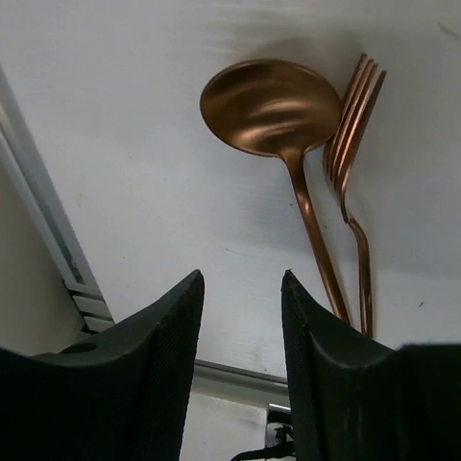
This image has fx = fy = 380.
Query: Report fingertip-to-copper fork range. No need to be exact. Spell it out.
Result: Eighty millimetres
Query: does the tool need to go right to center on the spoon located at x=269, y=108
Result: Yes
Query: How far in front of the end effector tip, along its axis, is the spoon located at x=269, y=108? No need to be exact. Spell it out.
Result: Twenty-seven millimetres
